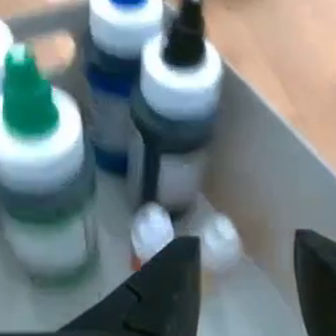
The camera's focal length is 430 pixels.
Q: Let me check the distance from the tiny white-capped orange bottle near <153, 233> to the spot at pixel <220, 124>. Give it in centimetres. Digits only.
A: 5.9
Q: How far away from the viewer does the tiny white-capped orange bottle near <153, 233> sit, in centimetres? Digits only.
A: 17.2
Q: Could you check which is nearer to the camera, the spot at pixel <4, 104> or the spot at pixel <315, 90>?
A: spot at pixel <4, 104>
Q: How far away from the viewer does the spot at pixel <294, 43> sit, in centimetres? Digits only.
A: 31.9
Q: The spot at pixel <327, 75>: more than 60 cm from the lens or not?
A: no
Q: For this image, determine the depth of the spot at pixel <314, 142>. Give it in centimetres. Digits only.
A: 26.4
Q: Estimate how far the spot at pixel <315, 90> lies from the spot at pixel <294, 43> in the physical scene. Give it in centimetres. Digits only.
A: 5.1
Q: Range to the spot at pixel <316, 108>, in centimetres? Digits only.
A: 28.2
